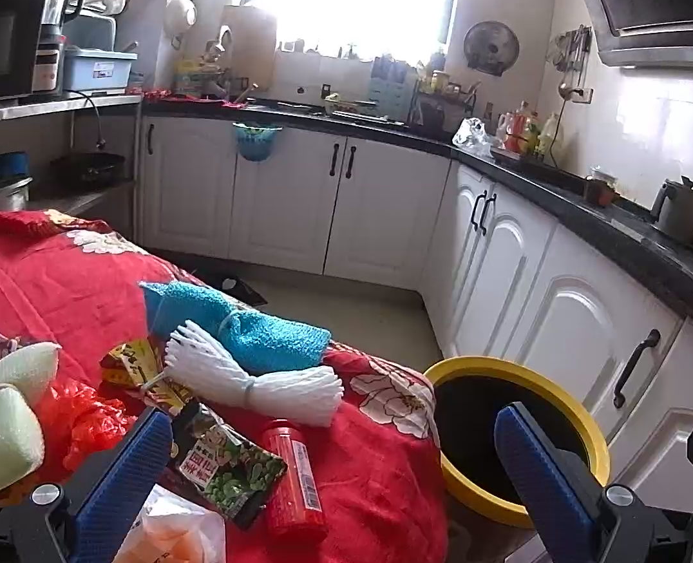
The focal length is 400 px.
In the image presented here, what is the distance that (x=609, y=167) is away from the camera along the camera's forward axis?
125.0 centimetres

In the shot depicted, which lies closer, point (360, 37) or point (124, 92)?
point (124, 92)

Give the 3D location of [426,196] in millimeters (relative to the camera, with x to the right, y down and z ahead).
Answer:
(316, -340, 1532)

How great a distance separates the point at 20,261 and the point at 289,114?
118.3cm

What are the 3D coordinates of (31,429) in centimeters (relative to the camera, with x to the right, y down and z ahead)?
(-18.6, 8.5, 16.7)

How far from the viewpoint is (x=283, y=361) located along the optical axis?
0.312 metres

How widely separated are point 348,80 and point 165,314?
1864 millimetres

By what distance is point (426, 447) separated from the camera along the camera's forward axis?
31.0 cm

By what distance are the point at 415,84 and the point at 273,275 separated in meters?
1.189

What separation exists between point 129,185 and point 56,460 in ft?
4.966

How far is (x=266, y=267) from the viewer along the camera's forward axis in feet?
5.512

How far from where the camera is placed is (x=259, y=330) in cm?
32.5

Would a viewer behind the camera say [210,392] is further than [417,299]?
No

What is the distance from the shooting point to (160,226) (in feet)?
5.185

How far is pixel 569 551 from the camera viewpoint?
0.195 ft

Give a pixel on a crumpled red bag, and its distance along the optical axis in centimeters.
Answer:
[84, 420], 18.2 centimeters

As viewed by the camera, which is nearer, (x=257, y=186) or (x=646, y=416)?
(x=646, y=416)

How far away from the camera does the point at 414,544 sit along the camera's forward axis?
22.7 centimetres

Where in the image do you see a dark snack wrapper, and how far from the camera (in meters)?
(226, 466), 0.212 meters

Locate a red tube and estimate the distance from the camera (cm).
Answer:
(294, 485), 21.0 cm
